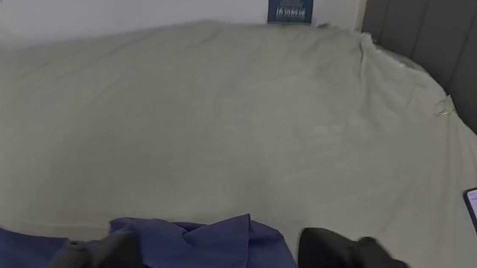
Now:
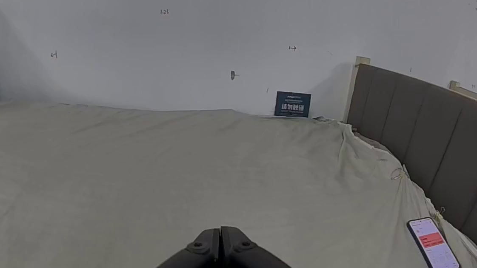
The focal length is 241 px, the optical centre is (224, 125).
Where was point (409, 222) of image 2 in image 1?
[467, 192]
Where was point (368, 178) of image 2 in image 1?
[405, 114]
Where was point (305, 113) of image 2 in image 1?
[307, 20]
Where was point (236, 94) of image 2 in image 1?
[215, 0]
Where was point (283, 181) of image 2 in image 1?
[280, 120]
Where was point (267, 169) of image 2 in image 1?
[254, 100]
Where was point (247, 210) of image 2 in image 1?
[218, 181]
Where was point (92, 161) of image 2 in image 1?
[19, 120]
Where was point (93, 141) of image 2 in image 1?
[28, 91]
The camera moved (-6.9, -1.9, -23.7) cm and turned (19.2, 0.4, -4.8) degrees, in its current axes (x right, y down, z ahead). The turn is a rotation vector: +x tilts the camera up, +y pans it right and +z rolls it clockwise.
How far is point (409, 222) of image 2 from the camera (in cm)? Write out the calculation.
In image 1: (467, 192)
Lens distortion: too large to triangulate
Depth by eye ≈ 42.4 cm
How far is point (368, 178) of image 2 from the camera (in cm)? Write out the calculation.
In image 1: (405, 114)
Lens distortion: too large to triangulate
Depth by eye ≈ 60.2 cm
